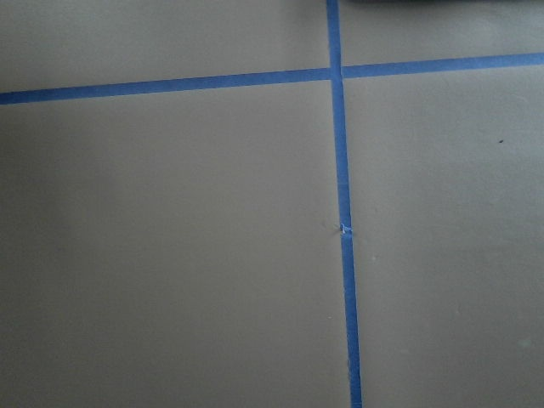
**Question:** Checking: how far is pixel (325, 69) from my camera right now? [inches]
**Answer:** ~13.1 in.

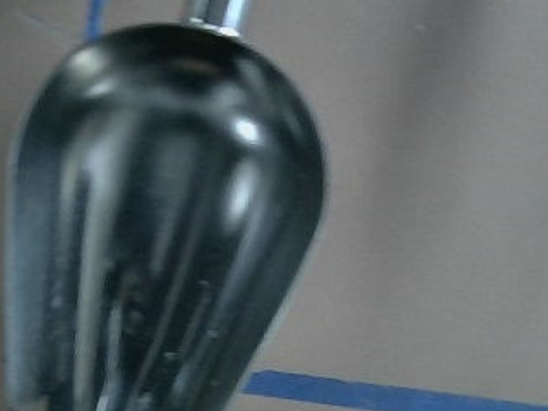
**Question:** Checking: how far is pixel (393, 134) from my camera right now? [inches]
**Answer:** ~11.1 in.

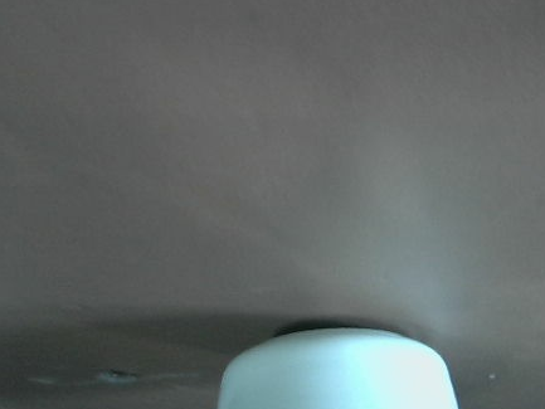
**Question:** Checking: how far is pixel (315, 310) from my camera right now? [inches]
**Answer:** ~5.5 in.

